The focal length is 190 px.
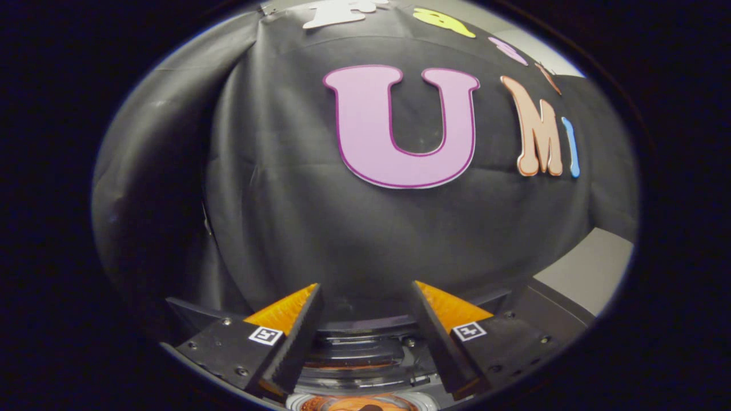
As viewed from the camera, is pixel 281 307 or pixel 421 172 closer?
pixel 281 307

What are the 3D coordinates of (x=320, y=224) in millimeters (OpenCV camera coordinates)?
(-95, 25, 347)

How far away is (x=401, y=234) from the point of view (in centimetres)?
36.3

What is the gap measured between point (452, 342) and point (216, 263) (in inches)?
14.08

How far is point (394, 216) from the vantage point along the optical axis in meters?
0.353

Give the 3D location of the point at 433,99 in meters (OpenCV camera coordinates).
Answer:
(0.120, -0.247, 0.275)

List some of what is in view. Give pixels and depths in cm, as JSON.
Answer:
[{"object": "booth", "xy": [285, 188], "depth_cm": 32.2}, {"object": "small square black-and-white marker", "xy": [266, 335], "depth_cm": 5.9}]

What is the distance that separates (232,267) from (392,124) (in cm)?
41.0

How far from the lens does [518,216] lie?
0.361m

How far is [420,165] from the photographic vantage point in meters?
0.322

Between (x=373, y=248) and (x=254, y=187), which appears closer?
(x=254, y=187)

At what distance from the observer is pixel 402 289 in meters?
0.398

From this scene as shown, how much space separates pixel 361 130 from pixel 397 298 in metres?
0.426

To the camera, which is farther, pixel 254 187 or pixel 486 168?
pixel 486 168

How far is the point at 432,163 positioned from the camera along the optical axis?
1.052 feet

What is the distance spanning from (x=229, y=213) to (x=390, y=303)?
411 millimetres

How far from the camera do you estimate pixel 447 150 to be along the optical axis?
0.311m

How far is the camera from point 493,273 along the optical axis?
0.407m
